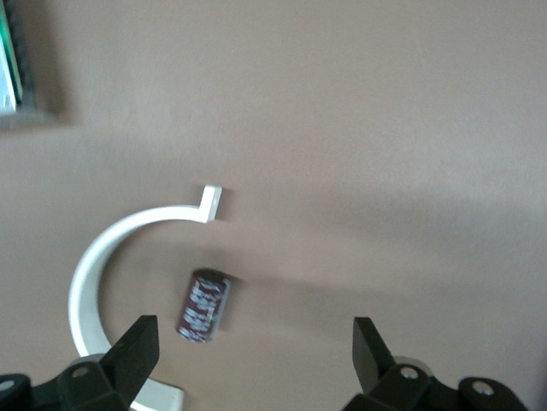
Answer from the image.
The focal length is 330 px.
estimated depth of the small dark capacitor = 24.1 cm
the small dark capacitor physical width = 3.0 cm
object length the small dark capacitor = 5.3 cm
